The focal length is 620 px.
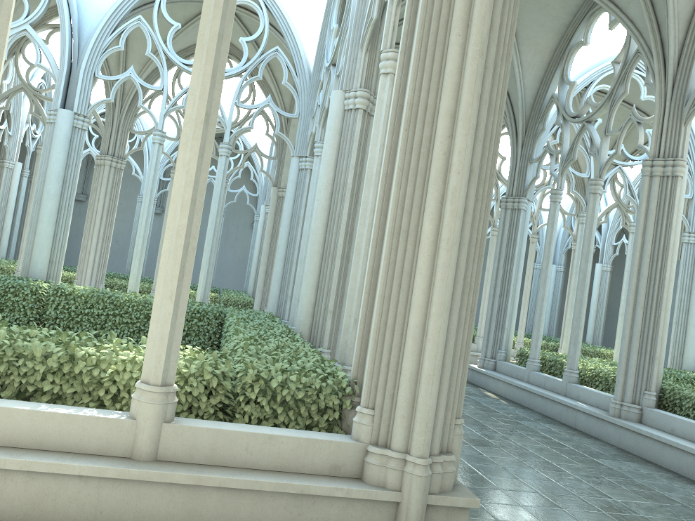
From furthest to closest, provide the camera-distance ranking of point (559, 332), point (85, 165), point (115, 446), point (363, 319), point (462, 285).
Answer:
1. point (559, 332)
2. point (85, 165)
3. point (363, 319)
4. point (462, 285)
5. point (115, 446)

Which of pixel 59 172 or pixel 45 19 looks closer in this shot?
pixel 59 172

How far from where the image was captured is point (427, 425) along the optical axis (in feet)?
12.7

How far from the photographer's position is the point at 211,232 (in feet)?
39.8

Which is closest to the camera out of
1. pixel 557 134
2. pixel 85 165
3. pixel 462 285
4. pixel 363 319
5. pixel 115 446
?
pixel 115 446

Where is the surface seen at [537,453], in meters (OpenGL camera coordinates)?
(2.21, -2.25, -7.26)

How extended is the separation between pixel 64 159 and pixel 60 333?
782cm

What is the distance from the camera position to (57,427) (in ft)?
12.0

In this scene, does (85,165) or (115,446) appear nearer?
(115,446)

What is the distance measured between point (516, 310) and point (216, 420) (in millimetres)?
10140

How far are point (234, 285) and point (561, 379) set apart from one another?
67.3 ft

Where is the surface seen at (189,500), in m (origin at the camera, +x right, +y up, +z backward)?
(-0.93, -1.41, -3.65)

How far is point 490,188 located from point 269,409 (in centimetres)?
215

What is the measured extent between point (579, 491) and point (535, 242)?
13.4 m

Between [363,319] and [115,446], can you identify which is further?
[363,319]

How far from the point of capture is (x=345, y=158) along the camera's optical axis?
7802mm

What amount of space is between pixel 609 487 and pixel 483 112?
422 centimetres

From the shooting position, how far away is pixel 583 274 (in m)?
10.5

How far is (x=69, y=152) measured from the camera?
1158cm

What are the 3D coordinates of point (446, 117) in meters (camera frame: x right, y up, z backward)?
(0.64, 0.93, -4.05)

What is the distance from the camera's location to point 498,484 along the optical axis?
5.72 meters

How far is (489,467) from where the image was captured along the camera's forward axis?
6.26 m

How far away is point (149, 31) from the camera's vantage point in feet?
39.2
